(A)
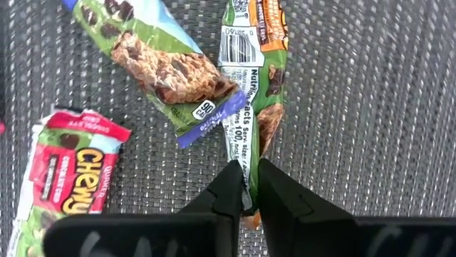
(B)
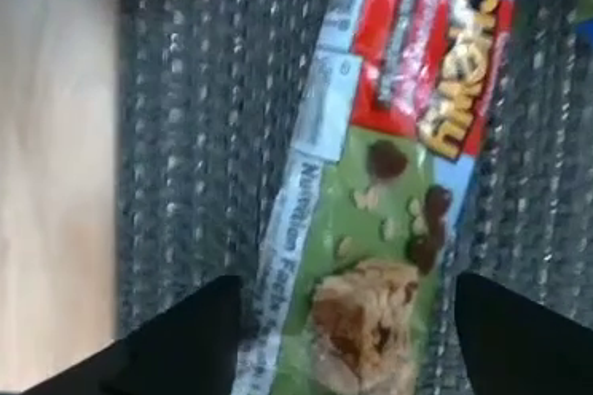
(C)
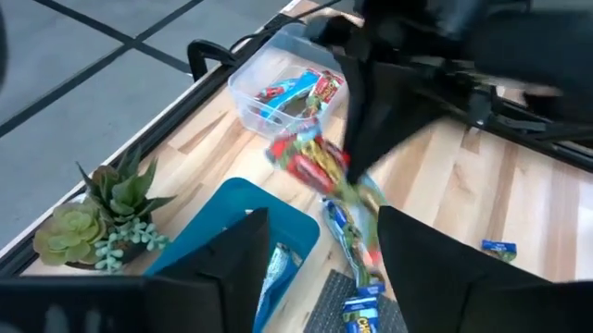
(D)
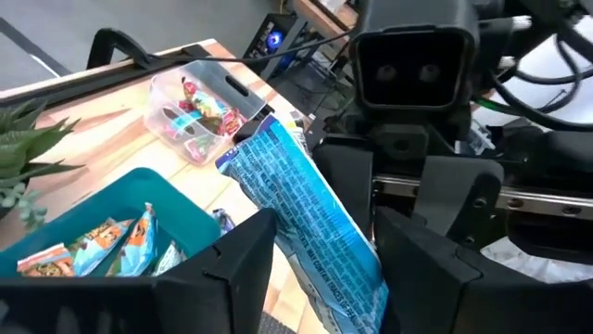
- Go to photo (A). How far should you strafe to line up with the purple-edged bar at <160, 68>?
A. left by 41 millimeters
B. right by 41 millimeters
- A. left by 41 millimeters
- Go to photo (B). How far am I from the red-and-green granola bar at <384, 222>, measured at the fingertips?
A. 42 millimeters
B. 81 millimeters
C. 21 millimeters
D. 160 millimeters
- C. 21 millimeters
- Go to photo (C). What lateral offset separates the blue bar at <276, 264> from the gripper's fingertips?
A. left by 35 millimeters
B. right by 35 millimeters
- A. left by 35 millimeters
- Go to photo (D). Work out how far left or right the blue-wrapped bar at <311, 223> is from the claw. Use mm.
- Left by 6 millimeters
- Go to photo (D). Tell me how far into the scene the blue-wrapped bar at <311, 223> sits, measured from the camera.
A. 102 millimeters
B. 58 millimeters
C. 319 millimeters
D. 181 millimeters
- A. 102 millimeters
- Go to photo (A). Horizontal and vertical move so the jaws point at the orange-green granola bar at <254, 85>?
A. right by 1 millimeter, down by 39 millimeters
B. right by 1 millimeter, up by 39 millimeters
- B. right by 1 millimeter, up by 39 millimeters
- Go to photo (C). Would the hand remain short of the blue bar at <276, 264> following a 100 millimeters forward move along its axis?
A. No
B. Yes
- B. Yes
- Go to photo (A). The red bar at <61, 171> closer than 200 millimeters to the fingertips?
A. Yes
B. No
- A. Yes
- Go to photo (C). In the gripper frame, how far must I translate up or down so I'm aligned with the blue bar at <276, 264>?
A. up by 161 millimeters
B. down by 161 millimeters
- B. down by 161 millimeters
